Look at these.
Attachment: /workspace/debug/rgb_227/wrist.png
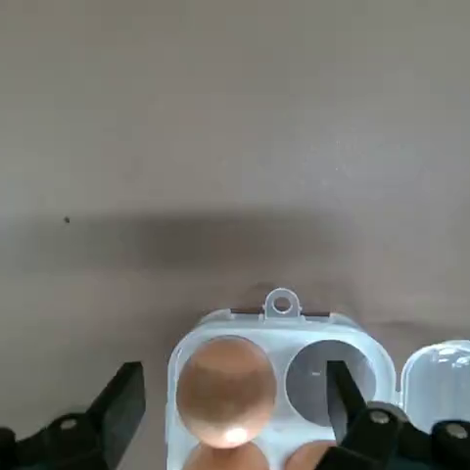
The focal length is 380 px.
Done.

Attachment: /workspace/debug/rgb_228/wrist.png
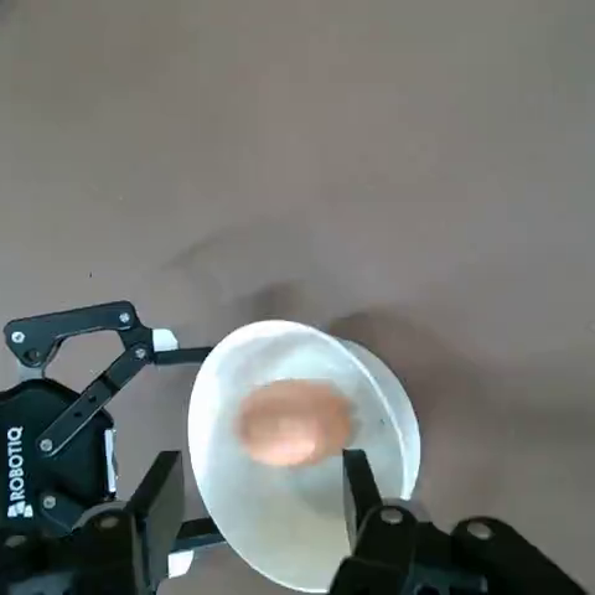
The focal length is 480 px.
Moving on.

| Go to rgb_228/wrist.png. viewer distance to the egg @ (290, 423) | 22 centimetres |
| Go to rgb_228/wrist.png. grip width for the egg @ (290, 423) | 5 centimetres |
